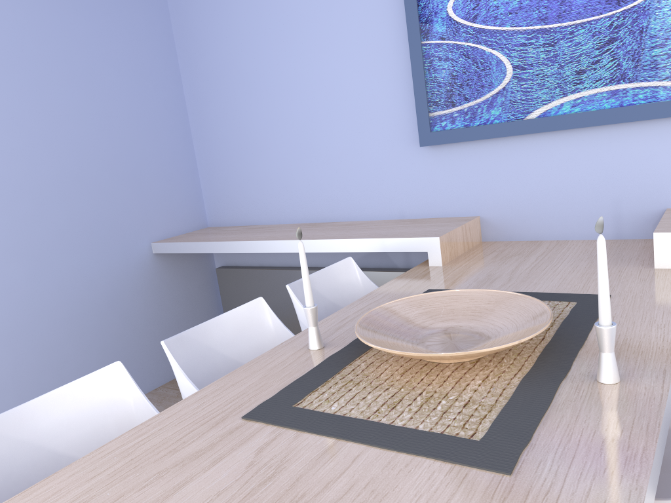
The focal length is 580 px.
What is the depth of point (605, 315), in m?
1.159
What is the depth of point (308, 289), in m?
1.592
